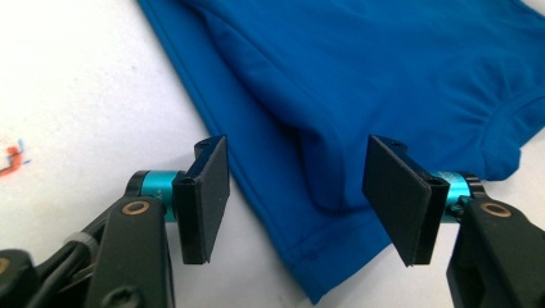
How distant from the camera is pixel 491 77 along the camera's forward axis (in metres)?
0.194

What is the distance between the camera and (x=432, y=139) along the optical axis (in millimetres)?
150

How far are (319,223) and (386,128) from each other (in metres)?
0.066

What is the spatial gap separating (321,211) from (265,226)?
0.075 feet

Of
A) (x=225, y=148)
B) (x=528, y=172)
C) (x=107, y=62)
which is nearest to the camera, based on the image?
(x=225, y=148)

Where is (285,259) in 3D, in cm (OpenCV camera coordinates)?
(0.5, 4.0, 10.6)

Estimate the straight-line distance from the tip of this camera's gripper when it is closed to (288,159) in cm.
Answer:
0.4

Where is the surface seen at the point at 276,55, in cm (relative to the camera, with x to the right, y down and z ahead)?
(0.2, -4.4, 12.6)

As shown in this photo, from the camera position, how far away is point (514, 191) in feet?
0.581

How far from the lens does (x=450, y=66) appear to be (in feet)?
0.605

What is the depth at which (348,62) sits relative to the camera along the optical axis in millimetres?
152

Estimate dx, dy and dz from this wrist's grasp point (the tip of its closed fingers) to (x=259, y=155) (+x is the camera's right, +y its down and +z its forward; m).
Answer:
(-0.016, -0.001, 0.007)

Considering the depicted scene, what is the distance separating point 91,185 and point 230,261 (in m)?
0.055

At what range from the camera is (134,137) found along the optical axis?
0.108 metres

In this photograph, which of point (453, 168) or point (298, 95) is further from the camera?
point (453, 168)

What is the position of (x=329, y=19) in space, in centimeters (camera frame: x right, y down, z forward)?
(3.4, -7.9, 16.4)

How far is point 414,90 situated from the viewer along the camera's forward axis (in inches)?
6.44

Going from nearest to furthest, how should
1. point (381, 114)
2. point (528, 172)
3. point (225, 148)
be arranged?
1. point (225, 148)
2. point (381, 114)
3. point (528, 172)

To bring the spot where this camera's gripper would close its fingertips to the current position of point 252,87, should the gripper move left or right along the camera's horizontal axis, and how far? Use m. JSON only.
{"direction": "left", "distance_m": 0.019}

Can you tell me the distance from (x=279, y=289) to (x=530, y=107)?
0.725ft

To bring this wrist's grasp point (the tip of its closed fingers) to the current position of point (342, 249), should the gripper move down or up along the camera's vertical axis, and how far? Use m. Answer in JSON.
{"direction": "down", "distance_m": 0.034}

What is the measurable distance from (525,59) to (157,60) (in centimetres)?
27.4

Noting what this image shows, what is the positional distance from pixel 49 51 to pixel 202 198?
0.333 ft

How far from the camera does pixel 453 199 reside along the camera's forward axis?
7.4cm

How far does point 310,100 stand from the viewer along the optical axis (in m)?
0.108

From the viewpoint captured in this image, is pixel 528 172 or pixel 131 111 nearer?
pixel 131 111

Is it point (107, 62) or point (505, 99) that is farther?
point (505, 99)
